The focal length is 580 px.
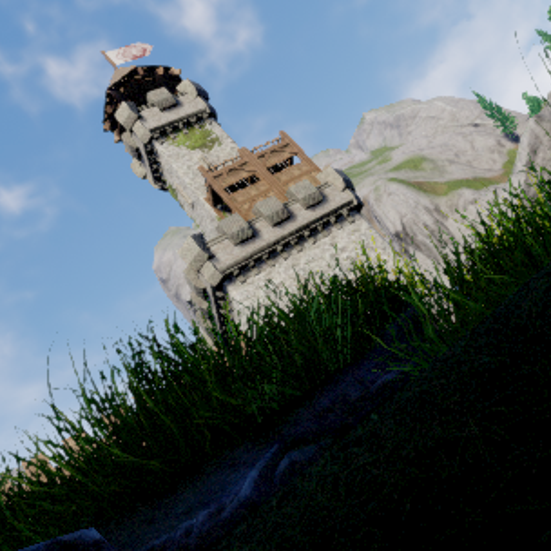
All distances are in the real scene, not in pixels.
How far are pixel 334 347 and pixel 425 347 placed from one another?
0.55 meters

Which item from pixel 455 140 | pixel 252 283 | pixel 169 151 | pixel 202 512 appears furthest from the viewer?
pixel 455 140

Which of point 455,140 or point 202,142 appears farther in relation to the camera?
point 455,140

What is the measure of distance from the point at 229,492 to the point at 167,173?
148 ft

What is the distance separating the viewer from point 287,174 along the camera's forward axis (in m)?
39.7

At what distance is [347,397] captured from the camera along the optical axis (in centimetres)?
344

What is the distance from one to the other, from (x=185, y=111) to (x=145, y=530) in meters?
46.0

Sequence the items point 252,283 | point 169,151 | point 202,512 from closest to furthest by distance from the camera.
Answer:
point 202,512 → point 252,283 → point 169,151

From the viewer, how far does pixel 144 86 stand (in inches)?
2099

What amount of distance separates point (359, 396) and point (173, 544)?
1284 millimetres

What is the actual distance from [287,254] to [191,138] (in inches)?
599

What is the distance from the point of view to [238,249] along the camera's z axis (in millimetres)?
35203

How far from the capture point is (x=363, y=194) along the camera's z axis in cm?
7336

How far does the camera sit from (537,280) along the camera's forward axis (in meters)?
2.11

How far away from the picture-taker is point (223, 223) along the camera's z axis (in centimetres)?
3564

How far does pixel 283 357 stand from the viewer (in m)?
4.08

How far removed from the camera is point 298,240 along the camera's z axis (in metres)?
36.1

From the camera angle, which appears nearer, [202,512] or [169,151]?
[202,512]

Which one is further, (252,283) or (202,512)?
(252,283)

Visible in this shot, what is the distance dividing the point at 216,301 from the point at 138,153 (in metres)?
17.5

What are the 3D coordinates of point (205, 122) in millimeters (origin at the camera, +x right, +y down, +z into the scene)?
(-4830, -11558, 46658)

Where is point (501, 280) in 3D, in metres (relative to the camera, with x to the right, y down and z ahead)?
(1.30, 0.03, 3.14)

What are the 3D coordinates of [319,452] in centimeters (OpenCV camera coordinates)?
(24, 90, 292)
